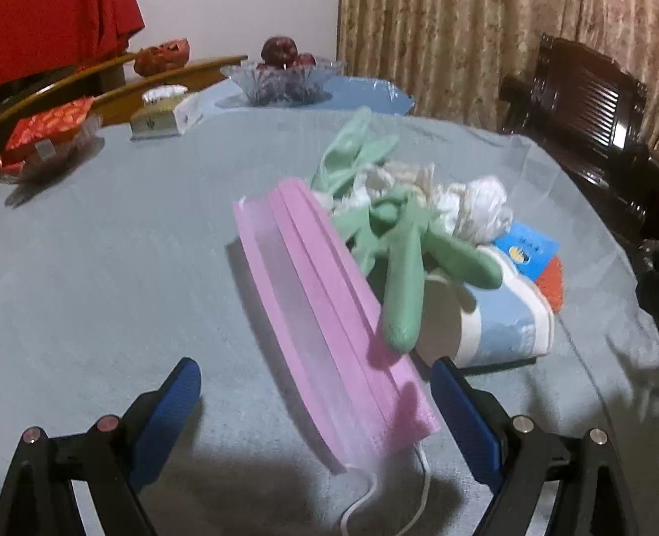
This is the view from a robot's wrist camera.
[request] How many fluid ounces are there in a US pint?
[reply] 16 US fluid ounces
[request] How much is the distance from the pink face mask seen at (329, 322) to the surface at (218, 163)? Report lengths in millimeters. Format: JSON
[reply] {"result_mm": 286}
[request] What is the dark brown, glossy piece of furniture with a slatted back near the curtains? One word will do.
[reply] Chair
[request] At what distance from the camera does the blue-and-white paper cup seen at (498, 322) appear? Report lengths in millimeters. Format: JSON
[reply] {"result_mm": 132}
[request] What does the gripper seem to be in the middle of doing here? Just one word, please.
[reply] Grasping
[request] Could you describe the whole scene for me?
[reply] Two dark gripper jaws with blue pads reach over a table covered in a grey-blue cloth, where a pink face mask lies beside a pile of odds and ends, including something rubbery and green and a paper cup. Further back are a clear bowl of dark red fruit, a tissue box and a red packet. A dark, shiny chair stands by patterned curtains behind the table.
